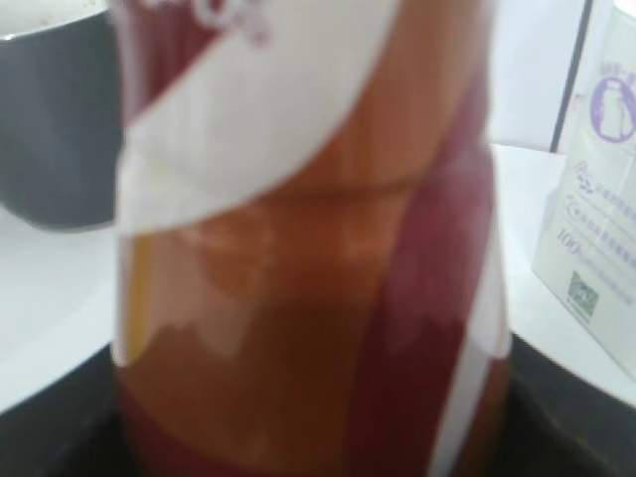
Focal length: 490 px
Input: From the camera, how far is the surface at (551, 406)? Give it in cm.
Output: Around 7.0 centimetres.
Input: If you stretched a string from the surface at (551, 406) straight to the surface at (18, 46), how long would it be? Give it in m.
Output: They're about 0.179 metres apart.
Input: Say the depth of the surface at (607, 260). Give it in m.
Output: I'd say 0.125 metres.
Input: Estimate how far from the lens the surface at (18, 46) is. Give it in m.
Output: Roughly 0.160 metres.
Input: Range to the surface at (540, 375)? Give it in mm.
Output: The camera is 79 millimetres from the surface at (540, 375).
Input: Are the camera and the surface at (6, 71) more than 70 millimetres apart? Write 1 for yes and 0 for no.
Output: 1
